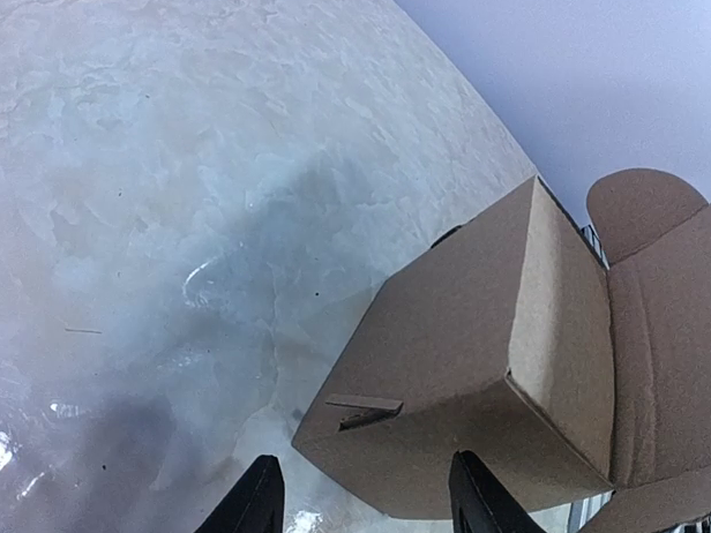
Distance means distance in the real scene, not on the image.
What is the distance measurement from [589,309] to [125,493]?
16.8 cm

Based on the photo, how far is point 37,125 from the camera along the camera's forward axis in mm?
127

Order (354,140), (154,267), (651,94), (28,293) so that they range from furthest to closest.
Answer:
(651,94), (354,140), (154,267), (28,293)

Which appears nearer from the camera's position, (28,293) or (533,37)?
(28,293)

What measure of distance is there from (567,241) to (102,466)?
181 mm

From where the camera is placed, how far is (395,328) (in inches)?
6.01

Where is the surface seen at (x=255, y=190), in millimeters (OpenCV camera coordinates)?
(-48, -36, 191)

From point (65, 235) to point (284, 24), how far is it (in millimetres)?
241

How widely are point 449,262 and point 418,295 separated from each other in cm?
1.8

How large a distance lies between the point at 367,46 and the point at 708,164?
55.6 centimetres

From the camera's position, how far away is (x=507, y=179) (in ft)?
1.416

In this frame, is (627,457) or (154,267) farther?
(154,267)

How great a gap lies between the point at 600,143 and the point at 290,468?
2.039 feet

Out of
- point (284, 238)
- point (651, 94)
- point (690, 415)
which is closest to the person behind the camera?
point (690, 415)

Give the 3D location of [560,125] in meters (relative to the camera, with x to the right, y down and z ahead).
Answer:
(0.315, -0.218, 0.548)

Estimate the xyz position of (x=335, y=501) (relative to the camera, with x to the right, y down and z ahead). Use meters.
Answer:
(-0.008, 0.095, 0.146)

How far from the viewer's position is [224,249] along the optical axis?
0.544 ft

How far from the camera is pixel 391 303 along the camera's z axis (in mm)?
180

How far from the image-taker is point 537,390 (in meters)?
0.084

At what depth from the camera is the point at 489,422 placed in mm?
89

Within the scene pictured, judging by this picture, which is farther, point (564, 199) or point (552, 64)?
point (564, 199)

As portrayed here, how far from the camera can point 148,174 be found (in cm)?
15.6

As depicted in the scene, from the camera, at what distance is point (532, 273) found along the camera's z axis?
0.109 m
